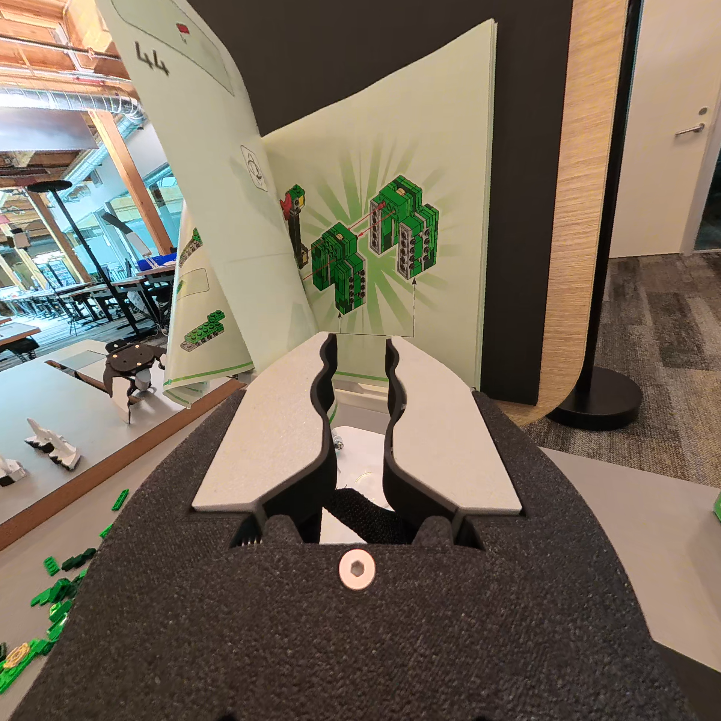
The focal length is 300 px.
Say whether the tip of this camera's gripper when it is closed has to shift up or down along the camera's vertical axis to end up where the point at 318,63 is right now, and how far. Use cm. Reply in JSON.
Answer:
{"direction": "up", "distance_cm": 17.2}

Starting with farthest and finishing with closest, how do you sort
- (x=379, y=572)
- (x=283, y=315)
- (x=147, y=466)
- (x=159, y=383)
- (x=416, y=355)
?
(x=159, y=383) > (x=147, y=466) > (x=283, y=315) > (x=416, y=355) > (x=379, y=572)

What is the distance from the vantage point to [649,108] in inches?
89.44

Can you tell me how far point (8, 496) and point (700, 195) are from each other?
3.907 m

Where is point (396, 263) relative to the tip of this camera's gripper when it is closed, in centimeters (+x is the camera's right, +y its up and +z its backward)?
(2.2, 4.8, -3.8)

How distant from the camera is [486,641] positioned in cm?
4.2

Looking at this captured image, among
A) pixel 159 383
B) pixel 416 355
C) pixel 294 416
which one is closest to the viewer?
pixel 294 416

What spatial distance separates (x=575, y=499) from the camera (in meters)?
0.064

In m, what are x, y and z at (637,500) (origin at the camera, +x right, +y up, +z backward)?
(0.245, -0.124, -0.267)

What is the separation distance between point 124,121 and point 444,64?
6111mm

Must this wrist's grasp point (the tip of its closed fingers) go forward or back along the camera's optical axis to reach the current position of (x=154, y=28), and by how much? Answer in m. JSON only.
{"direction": "back", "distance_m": 0.027}

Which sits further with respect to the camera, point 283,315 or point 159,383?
point 159,383

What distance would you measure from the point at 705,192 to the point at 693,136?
415 millimetres

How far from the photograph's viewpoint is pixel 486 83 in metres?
0.139

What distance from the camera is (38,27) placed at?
3.246 metres

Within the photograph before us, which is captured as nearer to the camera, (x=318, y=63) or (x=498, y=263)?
(x=498, y=263)

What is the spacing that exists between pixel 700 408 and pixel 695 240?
7.513 ft

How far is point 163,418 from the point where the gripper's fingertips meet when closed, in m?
0.529

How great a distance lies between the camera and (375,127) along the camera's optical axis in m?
0.173

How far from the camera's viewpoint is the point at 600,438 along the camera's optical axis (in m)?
1.126

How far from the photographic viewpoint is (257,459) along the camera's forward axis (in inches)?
2.83

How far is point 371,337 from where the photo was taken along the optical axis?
199mm

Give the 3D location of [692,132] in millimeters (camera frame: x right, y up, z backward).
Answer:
(2441, 1674, -2223)

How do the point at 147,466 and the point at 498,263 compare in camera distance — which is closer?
the point at 498,263

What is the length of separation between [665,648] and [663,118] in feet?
11.629

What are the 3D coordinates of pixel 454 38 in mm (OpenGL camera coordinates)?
(45, 153, -144)

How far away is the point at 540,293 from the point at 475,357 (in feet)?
0.141
